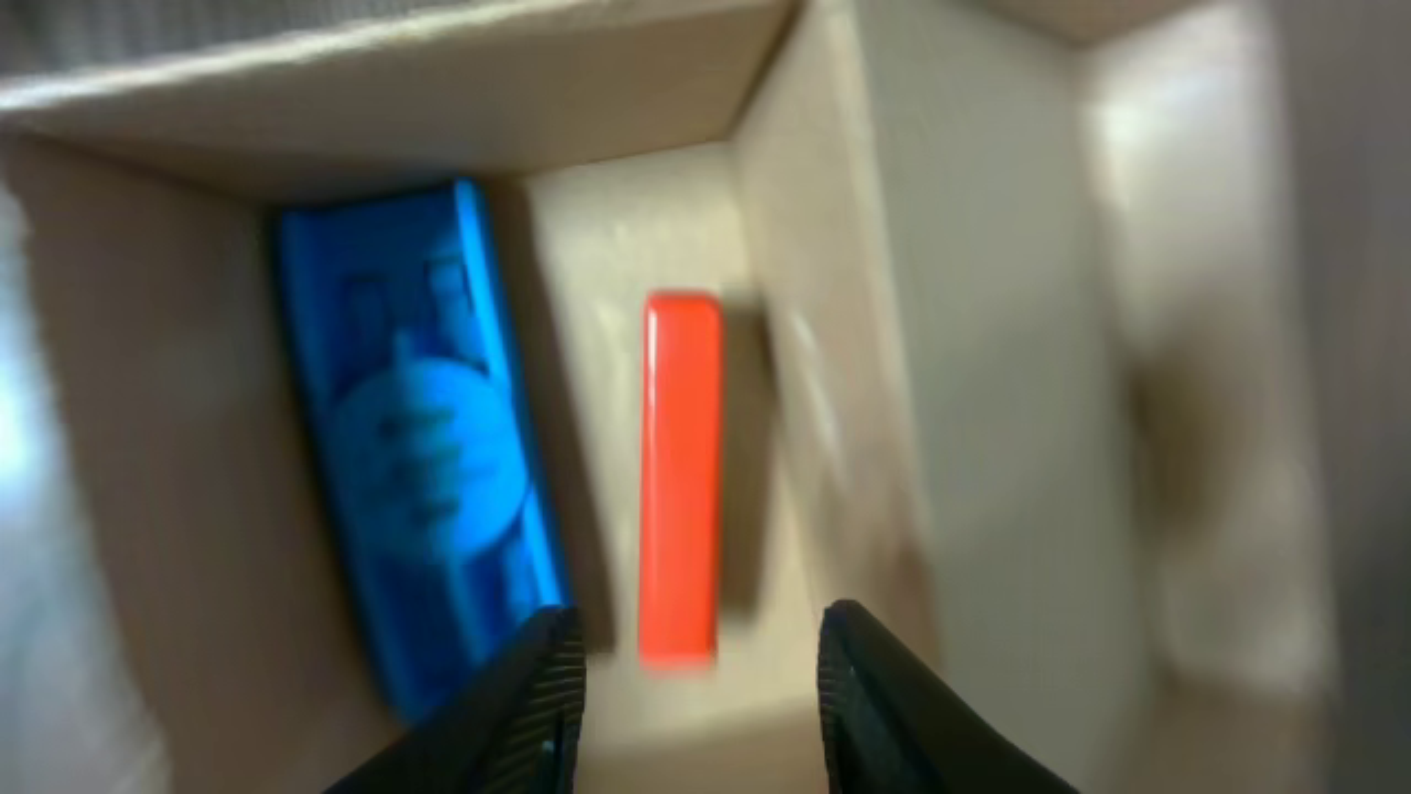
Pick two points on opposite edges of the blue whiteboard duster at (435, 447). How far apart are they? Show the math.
True span ≈ 5.5 cm
Endpoints: (321, 472), (530, 427)
Span in the image = √((530 - 321)² + (472 - 427)²) = 214 px
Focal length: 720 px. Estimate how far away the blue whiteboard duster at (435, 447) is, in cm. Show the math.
Depth = focal length · true span / span in the image = 720 · 5.5 / 214 = 18.5 cm
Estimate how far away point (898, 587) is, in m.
0.138
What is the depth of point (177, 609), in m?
0.133
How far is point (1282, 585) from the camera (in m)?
0.199
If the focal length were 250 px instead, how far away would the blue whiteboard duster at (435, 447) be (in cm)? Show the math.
Depth = focal length · true span / span in the image = 250 · 5.5 / 214 = 6.4 cm
